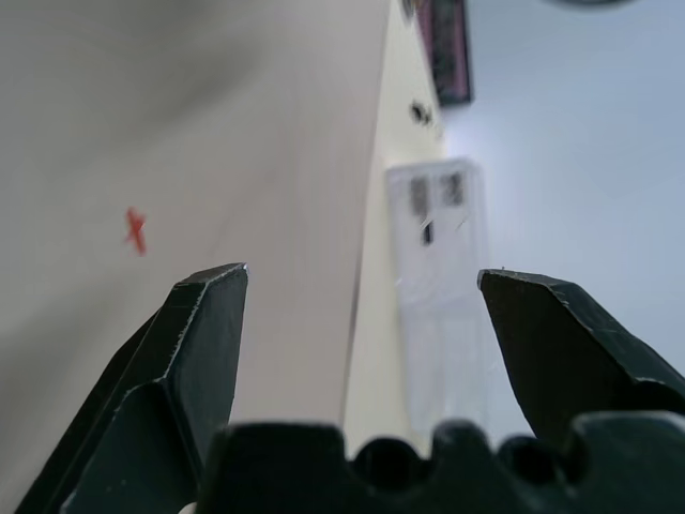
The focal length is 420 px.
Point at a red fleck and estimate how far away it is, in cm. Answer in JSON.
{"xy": [136, 220], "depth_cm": 14.7}
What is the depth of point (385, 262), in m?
0.447
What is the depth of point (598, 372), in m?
0.063
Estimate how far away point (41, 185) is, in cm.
11.8
